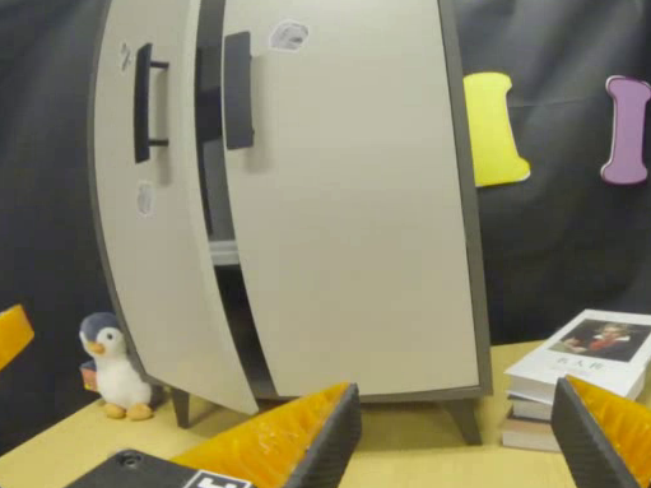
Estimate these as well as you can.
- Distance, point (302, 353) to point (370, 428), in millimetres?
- around 206 mm
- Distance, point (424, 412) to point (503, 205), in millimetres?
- around 526 mm
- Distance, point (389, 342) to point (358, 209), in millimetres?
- around 169 mm
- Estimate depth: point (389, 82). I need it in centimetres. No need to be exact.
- around 38 cm
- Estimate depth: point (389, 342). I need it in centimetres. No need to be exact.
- around 44 cm
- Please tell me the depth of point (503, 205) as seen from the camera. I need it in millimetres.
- around 819 mm
